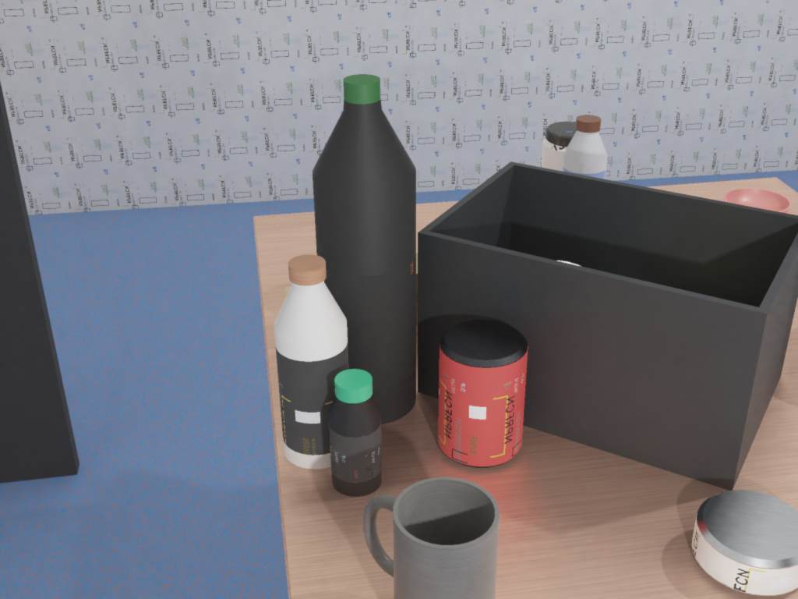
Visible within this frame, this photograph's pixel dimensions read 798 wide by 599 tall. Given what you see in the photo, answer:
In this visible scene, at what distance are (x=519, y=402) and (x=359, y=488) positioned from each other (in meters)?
0.152

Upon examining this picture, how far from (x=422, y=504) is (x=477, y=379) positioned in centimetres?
14.9

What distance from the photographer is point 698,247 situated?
949mm

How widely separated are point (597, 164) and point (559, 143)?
0.317ft

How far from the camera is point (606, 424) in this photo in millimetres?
854

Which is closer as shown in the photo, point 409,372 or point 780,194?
point 409,372

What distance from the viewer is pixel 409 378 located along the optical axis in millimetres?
904

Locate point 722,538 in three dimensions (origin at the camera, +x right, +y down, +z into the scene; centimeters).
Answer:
(23.7, 17.5, 71.9)

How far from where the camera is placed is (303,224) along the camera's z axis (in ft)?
4.260

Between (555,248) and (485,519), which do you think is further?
(555,248)

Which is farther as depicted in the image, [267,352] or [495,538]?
[267,352]

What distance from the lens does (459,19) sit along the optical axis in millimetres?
3132

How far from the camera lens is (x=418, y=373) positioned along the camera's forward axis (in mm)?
941

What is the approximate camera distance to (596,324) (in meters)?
0.816

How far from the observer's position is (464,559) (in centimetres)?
62.3

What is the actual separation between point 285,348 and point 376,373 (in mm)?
110

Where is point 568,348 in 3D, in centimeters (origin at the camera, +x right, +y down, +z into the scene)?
(14.5, 4.2, 84.1)

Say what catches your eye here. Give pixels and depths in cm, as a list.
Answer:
- mug [441,524]: 69.5 cm
